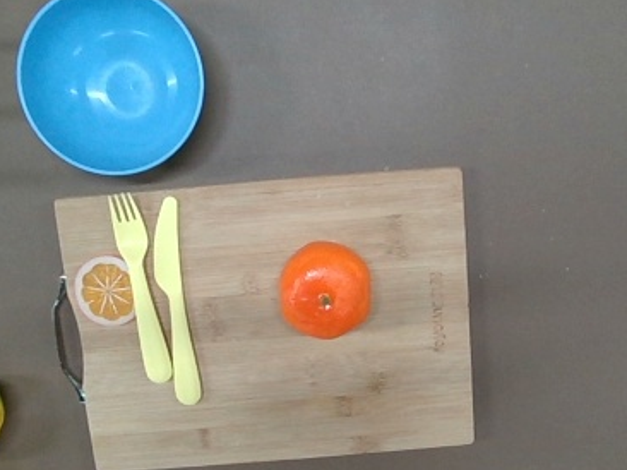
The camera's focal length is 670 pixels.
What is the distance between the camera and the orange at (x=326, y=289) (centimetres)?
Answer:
48.6 centimetres.
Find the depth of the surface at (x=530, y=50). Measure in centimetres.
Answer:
53.1 centimetres.
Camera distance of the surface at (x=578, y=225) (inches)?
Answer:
21.5 inches.
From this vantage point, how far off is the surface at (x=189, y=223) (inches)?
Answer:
21.3 inches.
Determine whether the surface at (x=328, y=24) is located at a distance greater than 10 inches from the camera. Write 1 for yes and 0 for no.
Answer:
1
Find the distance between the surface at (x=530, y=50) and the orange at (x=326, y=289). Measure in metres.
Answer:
0.253 metres.
